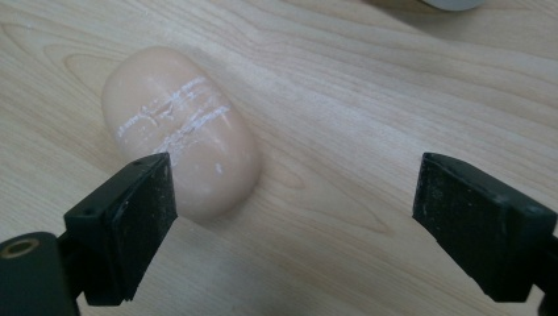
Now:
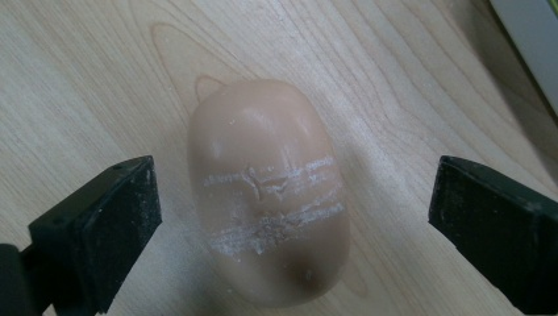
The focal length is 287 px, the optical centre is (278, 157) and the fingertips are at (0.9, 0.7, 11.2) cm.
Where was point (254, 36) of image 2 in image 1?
[135, 33]
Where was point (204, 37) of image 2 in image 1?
[102, 51]
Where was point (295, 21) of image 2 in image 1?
[158, 10]
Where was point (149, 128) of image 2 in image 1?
[87, 130]
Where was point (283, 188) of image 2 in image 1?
[171, 110]
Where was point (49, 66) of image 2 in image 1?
[7, 119]
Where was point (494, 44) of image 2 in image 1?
out of view
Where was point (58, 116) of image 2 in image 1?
[23, 151]
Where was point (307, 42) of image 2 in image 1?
[172, 20]
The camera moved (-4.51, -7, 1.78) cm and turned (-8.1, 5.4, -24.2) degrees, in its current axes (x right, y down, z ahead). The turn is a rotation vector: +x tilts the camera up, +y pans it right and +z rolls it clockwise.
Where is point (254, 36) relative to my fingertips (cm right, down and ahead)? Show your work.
Match in image 1: (135, 33)
Lens distortion: small
Corrected for the turn = (135, 33) rotated by (8.1, -5.4, 24.2) degrees = (168, -88)
Disparity in y = -88 - 36 = -124 px
Pixels from centre = -88 - 157 = -245 px
Depth = (focal length * move down - pixels from centre * move ahead) / disparity = (287 * (-7) - (-245) * 1.78) / (-124) = (-2009 - (-436.1)) / (-124) = -1572.9 / (-124) = 12.7 cm
Right of the camera = (x - centre x) * depth / focal length = (254 - 278) * 12.7 / 287 = -1.1 cm
Down from the camera = (y - centre y) * depth / focal length = (36 - 157) * 12.7 / 287 = -5.4 cm
From the fingertips = (right, down, depth) - fingertips = (-1.1, -5.4, 12.7) - (0.9, 0.7, 11.2) = (-2.0, -6.1, 1.5) cm
Would closing now pinch that exact spot? no
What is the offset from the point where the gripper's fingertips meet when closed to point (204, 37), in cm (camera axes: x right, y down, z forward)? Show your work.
Match in image 1: (102, 51)
Lens distortion: small
Corrected for the turn = (102, 51) rotated by (8.1, -5.4, 24.2) degrees = (124, -86)
Disparity in y = -86 - 37 = -123 px
Pixels from centre = -86 - 157 = -243 px
Depth = (focal length * move down - pixels from centre * move ahead) / disparity = (287 * (-7) - (-243) * 1.78) / (-123) = (-2009 - (-432.54)) / (-123) = -1576.46 / (-123) = 12.8 cm
Right of the camera = (x - centre x) * depth / focal length = (204 - 278) * 12.8 / 287 = -3.3 cm
Down from the camera = (y - centre y) * depth / focal length = (37 - 157) * 12.8 / 287 = -5.4 cm
From the fingertips = (right, down, depth) - fingertips = (-3.3, -5.4, 12.8) - (0.9, 0.7, 11.2) = (-4.2, -6.1, 1.6) cm
Would closing now pinch that exact spot? no
